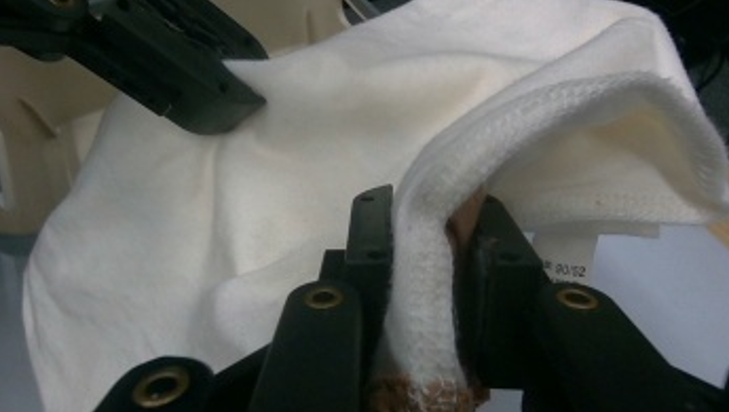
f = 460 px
How much farther the spot at [309, 30] is than the spot at [30, 387] from the camera: 0.154 m.
In this image, the depth of the spot at [432, 83] is roughly 0.108 m.
From the lens, the spot at [413, 134] is about 0.107 m away.
The spot at [391, 161] lies at roughly 0.108 m from the camera.
The nearer to the camera, of the spot at [298, 153] and the spot at [607, 288], is the spot at [298, 153].
